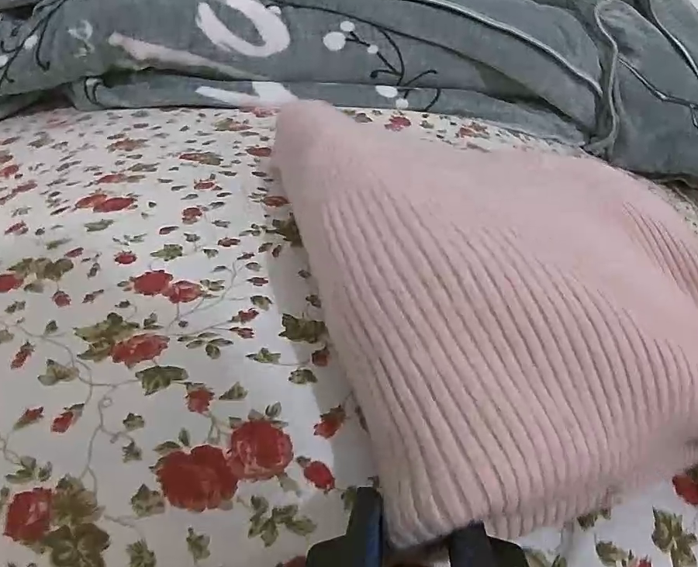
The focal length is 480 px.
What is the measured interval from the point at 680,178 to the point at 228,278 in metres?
0.67

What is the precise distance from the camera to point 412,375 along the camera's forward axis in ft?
0.39

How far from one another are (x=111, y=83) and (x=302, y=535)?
1.527 ft

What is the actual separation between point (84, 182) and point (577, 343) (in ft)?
1.01

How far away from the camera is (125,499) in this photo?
11.1 cm

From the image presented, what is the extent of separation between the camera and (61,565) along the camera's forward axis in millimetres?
92

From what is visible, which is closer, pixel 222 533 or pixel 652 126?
pixel 222 533

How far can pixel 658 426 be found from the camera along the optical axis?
0.12m

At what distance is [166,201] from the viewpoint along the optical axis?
10.62 inches

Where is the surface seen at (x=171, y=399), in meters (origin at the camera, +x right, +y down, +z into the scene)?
(-0.058, 0.035, 0.145)

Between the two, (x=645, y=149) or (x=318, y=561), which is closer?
(x=318, y=561)

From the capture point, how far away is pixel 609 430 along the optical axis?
0.11 metres

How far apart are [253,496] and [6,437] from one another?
86mm

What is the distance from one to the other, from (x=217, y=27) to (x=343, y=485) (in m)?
0.43

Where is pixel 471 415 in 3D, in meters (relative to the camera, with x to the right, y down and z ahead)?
(0.029, 0.031, 0.108)

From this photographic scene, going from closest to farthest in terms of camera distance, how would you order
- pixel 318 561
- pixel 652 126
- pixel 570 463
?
1. pixel 318 561
2. pixel 570 463
3. pixel 652 126

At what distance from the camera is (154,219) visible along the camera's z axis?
0.25 m

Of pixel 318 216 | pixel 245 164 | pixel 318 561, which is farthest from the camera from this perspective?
pixel 245 164

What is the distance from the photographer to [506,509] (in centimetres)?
10.0

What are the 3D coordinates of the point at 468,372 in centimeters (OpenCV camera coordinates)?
(3.0, 2.2, 11.5)

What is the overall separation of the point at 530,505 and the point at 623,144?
59.8 cm

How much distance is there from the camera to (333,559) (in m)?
0.08

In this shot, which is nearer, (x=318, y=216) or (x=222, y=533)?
(x=222, y=533)
